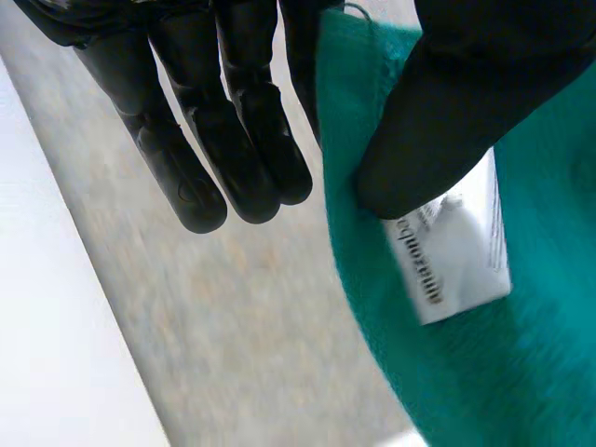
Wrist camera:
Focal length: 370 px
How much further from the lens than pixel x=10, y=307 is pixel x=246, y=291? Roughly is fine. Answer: approx. 0.22 m
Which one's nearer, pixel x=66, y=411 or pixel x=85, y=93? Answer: pixel x=66, y=411
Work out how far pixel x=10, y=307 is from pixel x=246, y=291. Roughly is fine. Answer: approx. 0.36 m
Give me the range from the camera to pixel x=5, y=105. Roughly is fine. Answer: approx. 0.69 m
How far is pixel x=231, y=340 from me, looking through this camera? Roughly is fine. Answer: approx. 0.70 m
